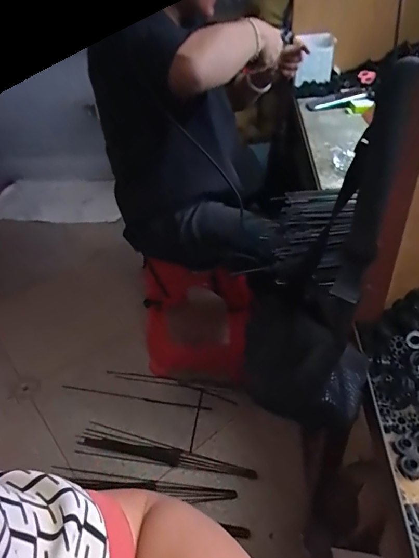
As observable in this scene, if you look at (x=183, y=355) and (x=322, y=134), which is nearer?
(x=322, y=134)

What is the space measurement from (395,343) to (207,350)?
1.053 meters

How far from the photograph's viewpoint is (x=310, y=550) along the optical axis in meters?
0.922

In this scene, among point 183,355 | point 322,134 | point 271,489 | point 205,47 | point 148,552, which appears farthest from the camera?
point 183,355

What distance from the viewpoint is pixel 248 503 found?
1.107 meters

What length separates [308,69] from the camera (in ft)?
4.518

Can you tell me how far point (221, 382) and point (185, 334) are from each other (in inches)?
9.15

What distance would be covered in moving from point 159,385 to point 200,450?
30.3 centimetres

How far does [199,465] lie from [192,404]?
22.4 centimetres

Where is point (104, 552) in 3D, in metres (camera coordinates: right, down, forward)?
(-0.052, 0.137, 0.199)

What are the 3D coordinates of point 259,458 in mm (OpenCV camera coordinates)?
(151, 542, 1201)

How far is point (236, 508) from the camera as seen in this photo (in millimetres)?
1093

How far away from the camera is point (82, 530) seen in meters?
0.200

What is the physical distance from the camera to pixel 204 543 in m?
0.209

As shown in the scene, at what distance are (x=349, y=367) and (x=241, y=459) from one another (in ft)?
3.042

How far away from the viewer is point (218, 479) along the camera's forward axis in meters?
1.164

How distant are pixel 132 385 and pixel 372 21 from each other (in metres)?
1.526

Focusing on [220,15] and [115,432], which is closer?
[115,432]

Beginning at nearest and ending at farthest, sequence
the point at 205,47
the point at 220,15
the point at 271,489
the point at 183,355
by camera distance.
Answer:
the point at 205,47
the point at 271,489
the point at 183,355
the point at 220,15

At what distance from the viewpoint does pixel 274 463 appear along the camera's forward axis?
3.875 feet

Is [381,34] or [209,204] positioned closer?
[209,204]

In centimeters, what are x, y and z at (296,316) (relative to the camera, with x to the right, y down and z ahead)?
(10.8, 4.6, 49.7)

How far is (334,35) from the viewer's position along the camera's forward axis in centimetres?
134.1
